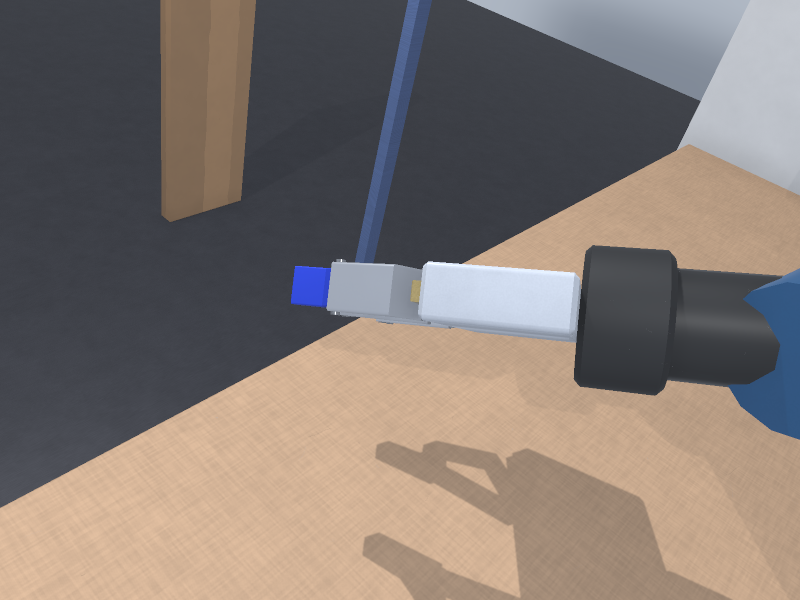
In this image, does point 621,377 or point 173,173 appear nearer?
point 621,377

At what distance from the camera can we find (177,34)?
5.775 ft

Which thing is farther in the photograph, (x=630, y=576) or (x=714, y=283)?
(x=630, y=576)

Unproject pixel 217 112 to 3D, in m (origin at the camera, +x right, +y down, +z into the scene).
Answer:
(-0.533, -0.548, 1.994)

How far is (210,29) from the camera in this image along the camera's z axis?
5.991ft

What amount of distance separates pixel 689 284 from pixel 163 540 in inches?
11.01

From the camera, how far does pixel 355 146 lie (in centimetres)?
277.3

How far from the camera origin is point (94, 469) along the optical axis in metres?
0.364

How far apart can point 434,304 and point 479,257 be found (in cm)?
34.2

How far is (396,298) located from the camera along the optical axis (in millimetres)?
300

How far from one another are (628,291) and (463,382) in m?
0.198

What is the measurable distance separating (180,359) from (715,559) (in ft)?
4.726

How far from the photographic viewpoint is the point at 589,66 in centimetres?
440.7

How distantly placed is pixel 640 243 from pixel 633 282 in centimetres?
42.7

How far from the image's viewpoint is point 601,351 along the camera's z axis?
0.987 feet

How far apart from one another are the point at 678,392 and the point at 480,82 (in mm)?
3442

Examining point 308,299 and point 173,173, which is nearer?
point 308,299

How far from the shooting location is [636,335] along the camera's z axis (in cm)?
29.4

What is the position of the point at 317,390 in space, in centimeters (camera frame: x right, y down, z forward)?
(-5.4, 5.9, 44.3)

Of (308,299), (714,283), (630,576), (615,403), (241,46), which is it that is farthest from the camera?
(241,46)

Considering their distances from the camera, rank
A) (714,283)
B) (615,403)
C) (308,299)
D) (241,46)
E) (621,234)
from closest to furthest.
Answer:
(714,283) < (308,299) < (615,403) < (621,234) < (241,46)

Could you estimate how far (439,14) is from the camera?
183.11 inches

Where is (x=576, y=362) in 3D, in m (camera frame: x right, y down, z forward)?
(0.080, 0.028, 0.310)
